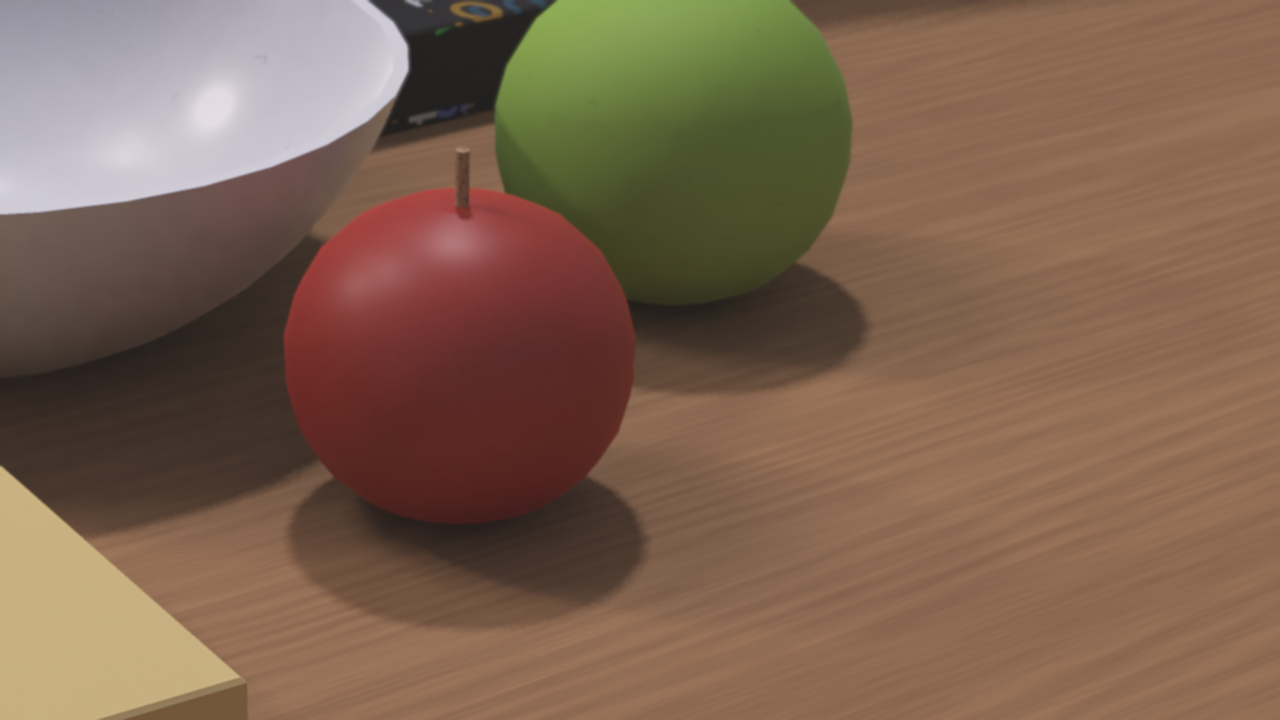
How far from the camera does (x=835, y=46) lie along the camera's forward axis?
81.9cm

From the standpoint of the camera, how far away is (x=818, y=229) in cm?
64.4

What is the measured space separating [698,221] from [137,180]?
0.450 ft

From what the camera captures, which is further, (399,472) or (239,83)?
(239,83)

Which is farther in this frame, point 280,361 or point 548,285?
point 280,361

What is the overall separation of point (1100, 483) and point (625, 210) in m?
0.108

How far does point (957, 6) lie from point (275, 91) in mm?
242

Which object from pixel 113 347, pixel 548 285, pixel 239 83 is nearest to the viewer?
pixel 548 285

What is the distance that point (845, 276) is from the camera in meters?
0.676

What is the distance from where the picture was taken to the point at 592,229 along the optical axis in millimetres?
628

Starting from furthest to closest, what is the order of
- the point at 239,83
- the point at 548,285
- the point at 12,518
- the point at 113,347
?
the point at 239,83 > the point at 113,347 > the point at 548,285 > the point at 12,518

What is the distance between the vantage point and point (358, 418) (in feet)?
1.760

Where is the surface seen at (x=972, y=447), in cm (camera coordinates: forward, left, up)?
(60.0, -6.3, -1.7)

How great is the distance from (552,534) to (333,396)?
5.0cm

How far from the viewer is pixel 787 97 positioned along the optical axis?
625 millimetres

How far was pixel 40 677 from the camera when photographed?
1.485ft

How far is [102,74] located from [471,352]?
0.203 metres

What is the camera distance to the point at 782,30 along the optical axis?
63.2 cm

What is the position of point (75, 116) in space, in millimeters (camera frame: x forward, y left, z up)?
(698, 124, 54)

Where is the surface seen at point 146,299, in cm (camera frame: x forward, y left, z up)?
(58.4, 9.1, 1.1)

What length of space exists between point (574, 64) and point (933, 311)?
0.312ft

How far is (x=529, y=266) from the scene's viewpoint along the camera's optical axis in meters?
0.538

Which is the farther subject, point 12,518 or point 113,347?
point 113,347
